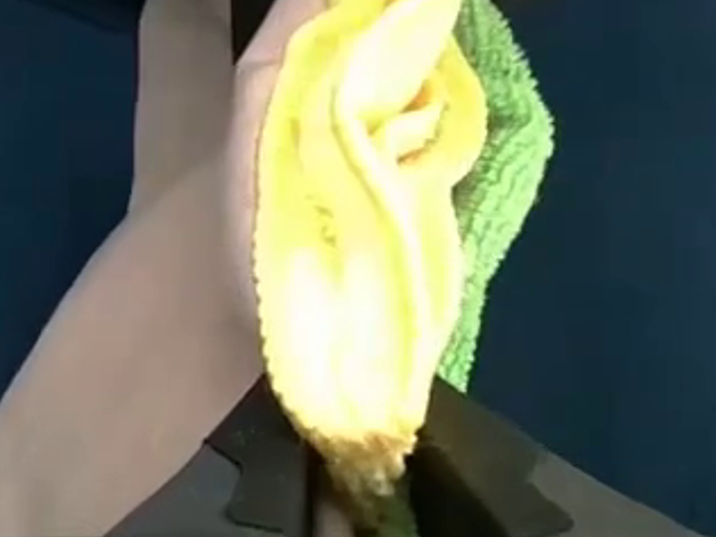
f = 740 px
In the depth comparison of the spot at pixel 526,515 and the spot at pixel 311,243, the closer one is the spot at pixel 526,515.
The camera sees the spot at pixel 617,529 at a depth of 6 centimetres.
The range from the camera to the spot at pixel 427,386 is 9 centimetres.
